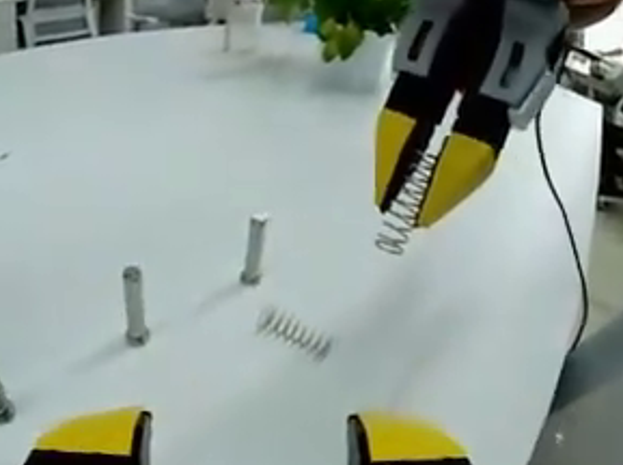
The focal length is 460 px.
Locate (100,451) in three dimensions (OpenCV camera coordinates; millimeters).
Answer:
(-42, 46, 79)

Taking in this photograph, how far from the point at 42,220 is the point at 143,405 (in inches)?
8.83

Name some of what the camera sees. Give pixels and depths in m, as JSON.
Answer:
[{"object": "spare spring", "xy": [292, 332], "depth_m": 0.317}]

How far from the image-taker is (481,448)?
0.835ft

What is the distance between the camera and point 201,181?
472mm

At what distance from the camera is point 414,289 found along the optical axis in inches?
15.04

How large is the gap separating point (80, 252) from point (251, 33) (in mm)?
795

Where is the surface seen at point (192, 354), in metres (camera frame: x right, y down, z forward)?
(-0.076, 0.080, 0.283)

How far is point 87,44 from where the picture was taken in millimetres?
968

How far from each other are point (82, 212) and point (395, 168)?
310mm

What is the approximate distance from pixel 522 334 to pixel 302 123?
44.8 centimetres

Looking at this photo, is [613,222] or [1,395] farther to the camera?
[613,222]

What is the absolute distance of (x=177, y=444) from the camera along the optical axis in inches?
8.90

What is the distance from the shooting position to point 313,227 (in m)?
0.44

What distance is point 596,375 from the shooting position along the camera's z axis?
1.007 feet

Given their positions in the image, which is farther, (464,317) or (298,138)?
(298,138)

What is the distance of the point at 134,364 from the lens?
0.869 ft

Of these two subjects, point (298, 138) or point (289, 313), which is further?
point (298, 138)
